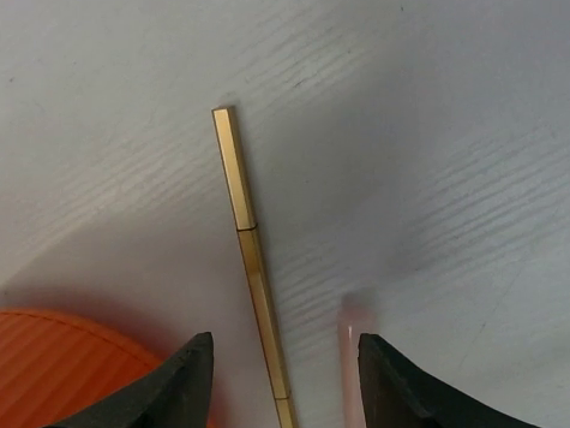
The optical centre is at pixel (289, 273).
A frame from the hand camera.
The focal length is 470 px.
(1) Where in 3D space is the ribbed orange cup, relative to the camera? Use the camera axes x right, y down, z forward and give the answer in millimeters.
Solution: (-84, 29, 146)
